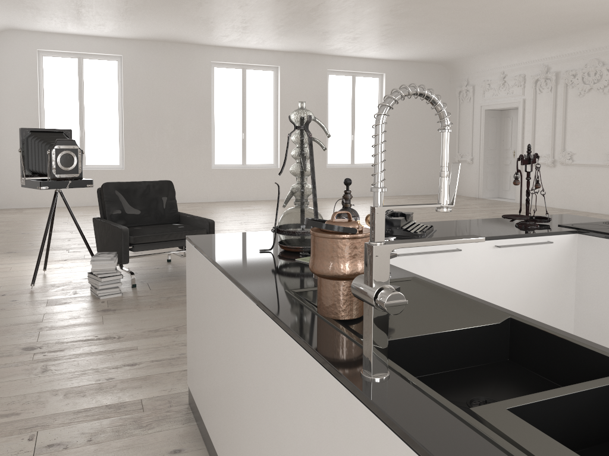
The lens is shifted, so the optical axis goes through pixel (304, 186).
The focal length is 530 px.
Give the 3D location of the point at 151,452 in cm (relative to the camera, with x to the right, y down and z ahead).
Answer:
(-67, 117, 230)

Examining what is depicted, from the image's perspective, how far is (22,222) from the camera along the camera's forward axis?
30.5 feet

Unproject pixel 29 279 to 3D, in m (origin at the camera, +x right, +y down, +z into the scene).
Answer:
(-2.76, 0.94, 5.28)

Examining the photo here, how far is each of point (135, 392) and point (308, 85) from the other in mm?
11650

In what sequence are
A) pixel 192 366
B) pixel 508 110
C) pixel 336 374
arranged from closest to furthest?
pixel 336 374 → pixel 192 366 → pixel 508 110

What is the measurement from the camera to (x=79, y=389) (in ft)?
9.50

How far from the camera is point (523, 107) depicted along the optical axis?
510 inches

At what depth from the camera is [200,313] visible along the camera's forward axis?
7.83 ft

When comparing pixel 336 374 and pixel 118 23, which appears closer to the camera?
pixel 336 374

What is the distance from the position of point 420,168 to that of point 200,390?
13.6 m

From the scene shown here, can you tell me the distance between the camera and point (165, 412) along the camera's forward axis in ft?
8.69

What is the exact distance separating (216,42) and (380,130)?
12.0 m

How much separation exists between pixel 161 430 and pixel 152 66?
10976 millimetres

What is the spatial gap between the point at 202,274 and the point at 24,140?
3792 millimetres

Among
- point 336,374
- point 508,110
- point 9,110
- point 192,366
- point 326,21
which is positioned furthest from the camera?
point 508,110

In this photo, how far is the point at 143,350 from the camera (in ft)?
11.4

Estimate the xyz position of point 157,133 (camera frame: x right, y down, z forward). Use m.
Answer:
(-3.49, -1.25, 12.46)

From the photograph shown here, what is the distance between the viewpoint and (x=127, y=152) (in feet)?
40.1

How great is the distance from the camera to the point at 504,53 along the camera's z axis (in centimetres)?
1322

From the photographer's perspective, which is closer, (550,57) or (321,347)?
(321,347)

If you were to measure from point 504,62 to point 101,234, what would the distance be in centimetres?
1145

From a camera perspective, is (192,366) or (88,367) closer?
(192,366)

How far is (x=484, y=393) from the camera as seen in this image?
1.22 metres
